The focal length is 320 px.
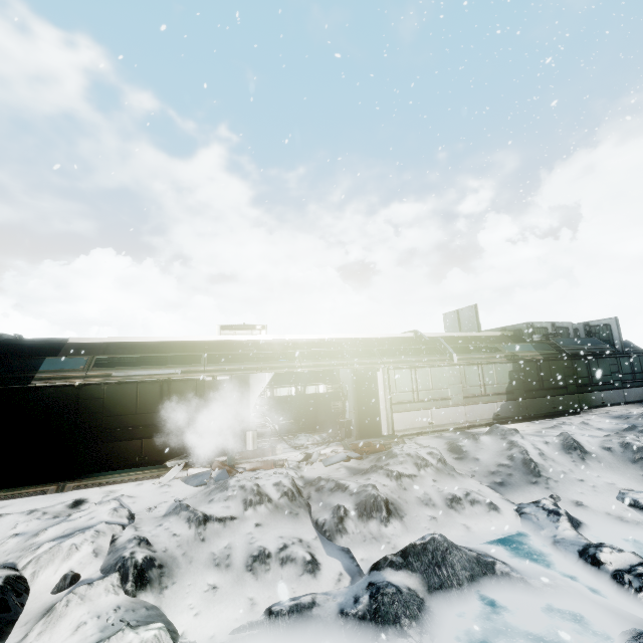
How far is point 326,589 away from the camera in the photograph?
5488mm

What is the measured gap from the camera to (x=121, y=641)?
13.3ft

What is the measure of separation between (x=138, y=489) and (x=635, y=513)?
12.5 meters

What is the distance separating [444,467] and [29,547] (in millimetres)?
9715

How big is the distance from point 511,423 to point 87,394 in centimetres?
1691

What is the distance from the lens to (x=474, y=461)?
10484 millimetres

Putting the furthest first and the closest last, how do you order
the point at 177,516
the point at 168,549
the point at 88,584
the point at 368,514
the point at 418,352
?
the point at 418,352 > the point at 368,514 > the point at 177,516 > the point at 168,549 > the point at 88,584

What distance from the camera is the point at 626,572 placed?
17.5 feet

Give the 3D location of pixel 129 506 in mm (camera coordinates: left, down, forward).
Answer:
(4640, 4471, 7754)

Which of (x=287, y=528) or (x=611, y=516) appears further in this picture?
(x=611, y=516)

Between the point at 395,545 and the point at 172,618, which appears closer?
the point at 172,618

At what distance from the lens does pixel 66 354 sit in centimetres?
1177

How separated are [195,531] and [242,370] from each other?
6.09 metres

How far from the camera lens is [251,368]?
12.0 meters

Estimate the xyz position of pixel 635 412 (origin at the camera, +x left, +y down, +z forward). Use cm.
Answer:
(-1557, 451, 1595)

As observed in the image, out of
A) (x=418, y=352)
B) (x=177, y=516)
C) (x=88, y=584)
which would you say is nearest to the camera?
(x=88, y=584)

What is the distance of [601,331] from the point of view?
1978 centimetres

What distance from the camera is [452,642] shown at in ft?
15.0

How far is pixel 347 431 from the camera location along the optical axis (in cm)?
1260

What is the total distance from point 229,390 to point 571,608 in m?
9.80

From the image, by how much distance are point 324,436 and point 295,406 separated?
762 cm

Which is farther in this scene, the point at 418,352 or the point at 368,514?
the point at 418,352

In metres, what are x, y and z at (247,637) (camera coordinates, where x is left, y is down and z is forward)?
(1.09, 4.65, 4.73)
